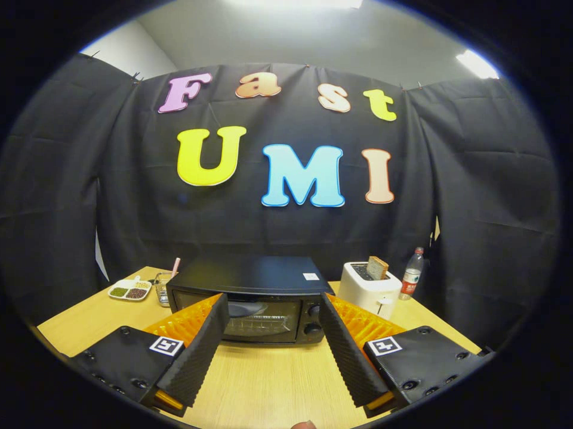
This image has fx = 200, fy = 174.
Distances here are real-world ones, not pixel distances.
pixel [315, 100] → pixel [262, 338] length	1.125 m
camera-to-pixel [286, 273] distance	0.401 m
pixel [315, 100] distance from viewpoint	0.852 m
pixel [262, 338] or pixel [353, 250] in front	pixel [262, 338]
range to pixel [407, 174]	0.874 m
